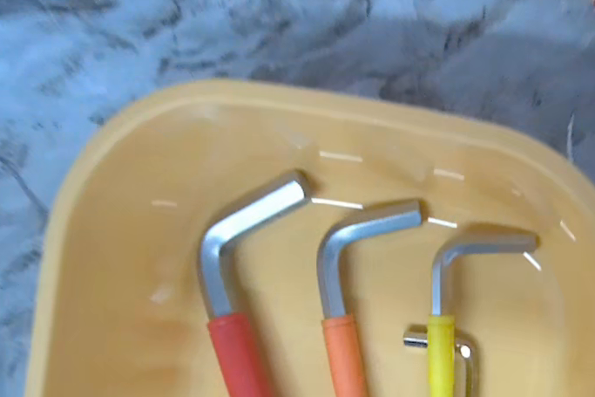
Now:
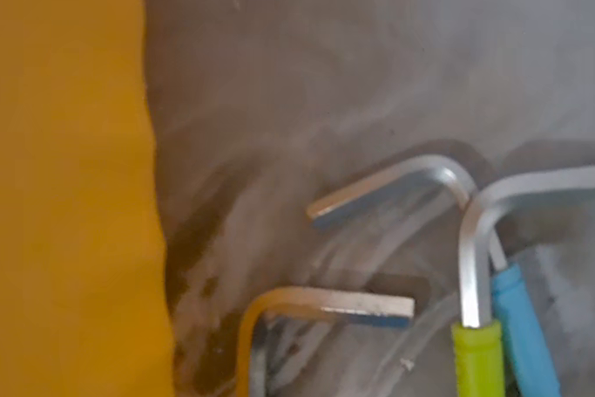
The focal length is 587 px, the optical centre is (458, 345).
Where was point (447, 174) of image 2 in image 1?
out of view
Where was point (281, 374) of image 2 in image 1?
out of view
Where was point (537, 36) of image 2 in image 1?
out of view
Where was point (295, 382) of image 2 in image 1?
out of view
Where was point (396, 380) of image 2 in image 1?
out of view
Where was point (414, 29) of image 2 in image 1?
out of view
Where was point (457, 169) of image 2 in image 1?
out of view
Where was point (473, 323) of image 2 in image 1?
out of view
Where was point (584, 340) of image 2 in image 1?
out of view
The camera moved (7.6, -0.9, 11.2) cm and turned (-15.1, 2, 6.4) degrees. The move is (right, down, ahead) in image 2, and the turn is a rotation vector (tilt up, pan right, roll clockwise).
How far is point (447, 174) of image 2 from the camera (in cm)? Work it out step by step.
Match in image 1: out of view, so can't triangulate
Depth by eye ≈ 9.8 cm
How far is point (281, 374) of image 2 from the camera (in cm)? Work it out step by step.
Match in image 1: out of view, so can't triangulate
Depth by eye ≈ 11.2 cm
